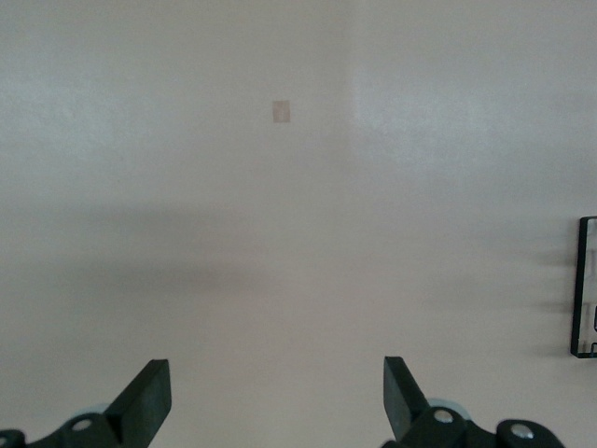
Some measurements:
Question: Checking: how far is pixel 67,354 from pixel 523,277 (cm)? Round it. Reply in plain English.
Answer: From pixel 67,354 to pixel 523,277 it is 72 centimeters.

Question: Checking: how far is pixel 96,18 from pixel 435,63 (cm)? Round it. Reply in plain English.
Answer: From pixel 96,18 to pixel 435,63 it is 46 centimeters.

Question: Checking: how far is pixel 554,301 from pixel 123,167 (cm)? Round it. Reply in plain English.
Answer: From pixel 554,301 to pixel 123,167 it is 68 centimeters.

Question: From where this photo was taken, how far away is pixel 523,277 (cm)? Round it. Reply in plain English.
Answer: The z-distance from the camera to pixel 523,277 is 56 centimeters.

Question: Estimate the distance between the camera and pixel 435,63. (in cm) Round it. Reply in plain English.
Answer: The distance between the camera and pixel 435,63 comes out to 50 centimeters.

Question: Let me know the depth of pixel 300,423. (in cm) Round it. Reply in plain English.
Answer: The estimated depth of pixel 300,423 from the camera is 59 centimeters.

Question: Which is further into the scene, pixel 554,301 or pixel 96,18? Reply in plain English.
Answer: Between pixel 554,301 and pixel 96,18, the greater distance from the camera belongs to pixel 554,301.

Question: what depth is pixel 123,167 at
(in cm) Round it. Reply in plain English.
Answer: Pixel 123,167 is at a depth of 51 centimeters.

